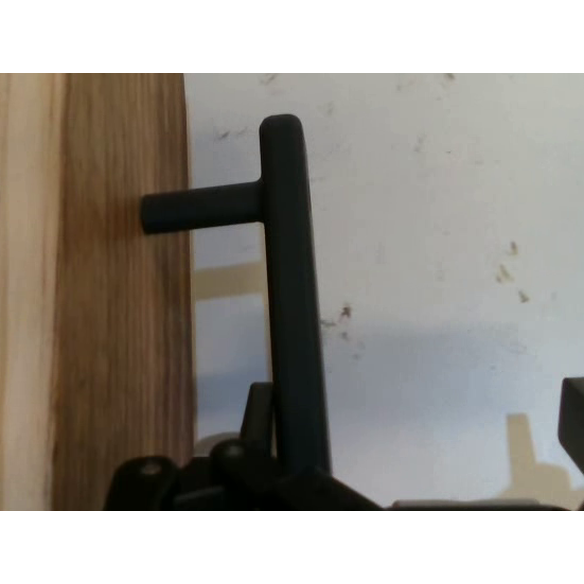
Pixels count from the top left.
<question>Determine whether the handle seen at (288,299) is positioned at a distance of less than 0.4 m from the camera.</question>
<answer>Yep</answer>
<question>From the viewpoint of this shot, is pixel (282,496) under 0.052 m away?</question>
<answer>Nope</answer>
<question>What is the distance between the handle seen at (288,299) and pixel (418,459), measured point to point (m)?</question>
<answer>I'd say 0.096 m.</answer>
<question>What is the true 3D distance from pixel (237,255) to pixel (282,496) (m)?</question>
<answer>Roughly 0.179 m in a straight line.</answer>
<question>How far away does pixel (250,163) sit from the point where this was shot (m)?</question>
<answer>I'd estimate 0.292 m.</answer>
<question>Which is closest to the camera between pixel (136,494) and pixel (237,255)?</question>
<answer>It's pixel (136,494).</answer>
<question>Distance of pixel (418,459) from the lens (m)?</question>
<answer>The camera is 0.240 m from pixel (418,459).</answer>
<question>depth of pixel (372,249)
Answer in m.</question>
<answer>Approximately 0.268 m.</answer>
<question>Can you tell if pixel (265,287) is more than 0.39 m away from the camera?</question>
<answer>Nope</answer>
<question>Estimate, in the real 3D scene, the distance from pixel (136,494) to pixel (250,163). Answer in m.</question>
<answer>Looks like 0.202 m.</answer>
